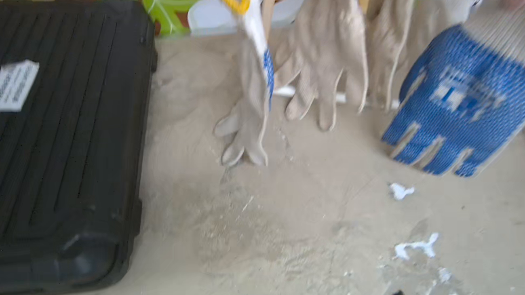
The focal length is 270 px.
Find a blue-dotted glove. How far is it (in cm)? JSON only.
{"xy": [469, 92], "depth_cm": 26.3}
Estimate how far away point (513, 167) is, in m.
0.38
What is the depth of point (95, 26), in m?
0.35
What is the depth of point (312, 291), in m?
0.29
